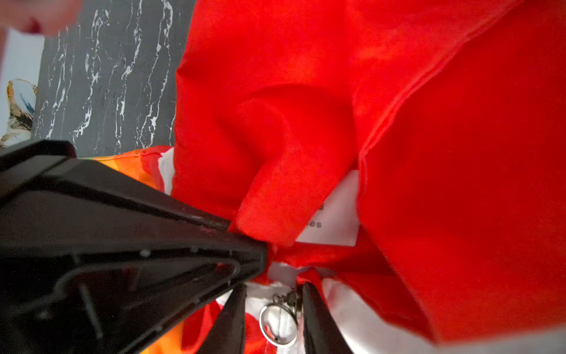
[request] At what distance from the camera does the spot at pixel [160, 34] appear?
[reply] The depth is 20.6 centimetres.
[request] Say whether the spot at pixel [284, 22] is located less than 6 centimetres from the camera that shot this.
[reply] no
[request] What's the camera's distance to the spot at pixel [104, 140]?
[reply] Close to 25.4 centimetres.
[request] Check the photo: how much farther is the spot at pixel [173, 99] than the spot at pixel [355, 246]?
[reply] Close to 9.7 centimetres.
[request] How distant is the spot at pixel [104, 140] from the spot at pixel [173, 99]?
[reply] Approximately 14.0 centimetres.
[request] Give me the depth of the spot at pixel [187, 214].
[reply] Roughly 7.9 centimetres.
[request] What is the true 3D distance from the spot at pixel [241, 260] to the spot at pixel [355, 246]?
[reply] Just about 5.3 centimetres.
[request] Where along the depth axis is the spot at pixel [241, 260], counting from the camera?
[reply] Looks like 8.7 centimetres.
